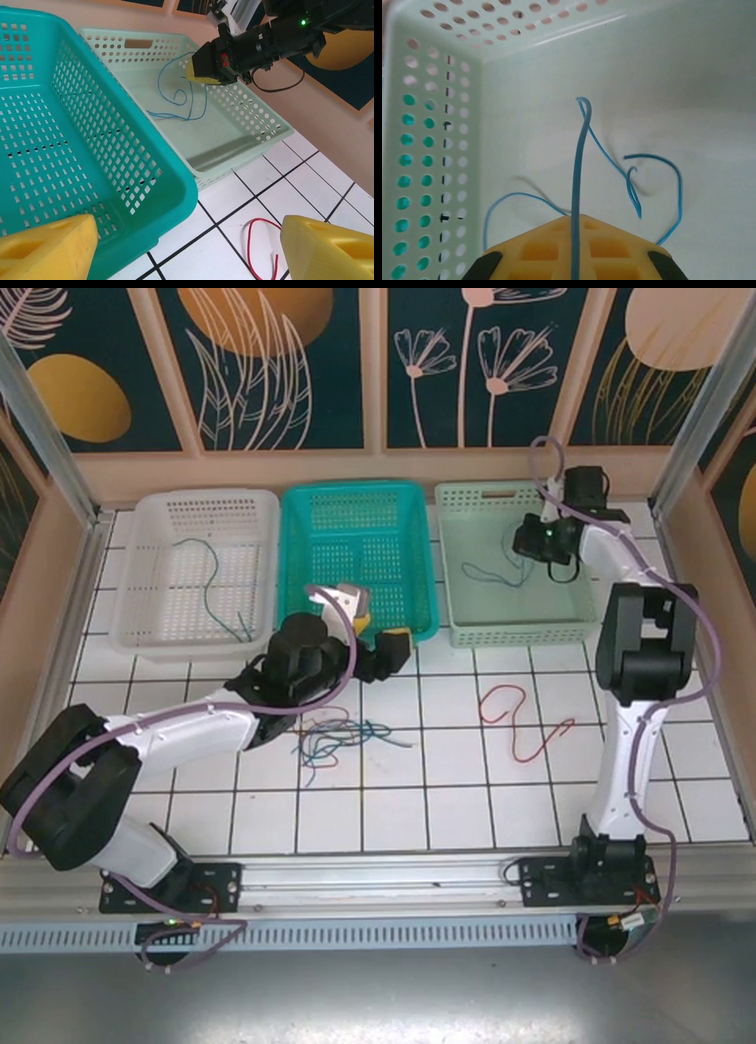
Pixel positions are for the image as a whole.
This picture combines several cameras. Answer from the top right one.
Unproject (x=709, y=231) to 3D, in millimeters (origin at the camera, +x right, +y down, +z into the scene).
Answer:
(82, 52, 134)

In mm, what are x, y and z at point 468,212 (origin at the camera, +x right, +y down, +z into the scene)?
(-88, 61, 200)

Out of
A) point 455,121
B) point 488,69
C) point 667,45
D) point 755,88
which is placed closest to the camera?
point 755,88

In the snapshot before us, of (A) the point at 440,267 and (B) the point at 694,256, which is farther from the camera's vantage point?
(A) the point at 440,267

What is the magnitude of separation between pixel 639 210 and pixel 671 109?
69 mm

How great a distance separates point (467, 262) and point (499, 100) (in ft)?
0.476

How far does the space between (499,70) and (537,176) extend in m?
0.109

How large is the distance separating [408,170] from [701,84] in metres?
0.206

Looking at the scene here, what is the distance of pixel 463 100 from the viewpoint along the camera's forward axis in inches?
8.23

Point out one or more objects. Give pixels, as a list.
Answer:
- blue cable (577,174)

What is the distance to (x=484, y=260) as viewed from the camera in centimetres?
6.0

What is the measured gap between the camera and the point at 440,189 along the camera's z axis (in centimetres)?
18.1

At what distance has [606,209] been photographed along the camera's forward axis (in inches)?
6.38

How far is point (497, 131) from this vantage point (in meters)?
0.212

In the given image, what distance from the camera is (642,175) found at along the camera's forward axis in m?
0.154

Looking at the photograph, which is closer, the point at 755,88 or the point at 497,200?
the point at 755,88

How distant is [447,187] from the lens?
0.187 meters

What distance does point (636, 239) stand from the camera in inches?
2.72
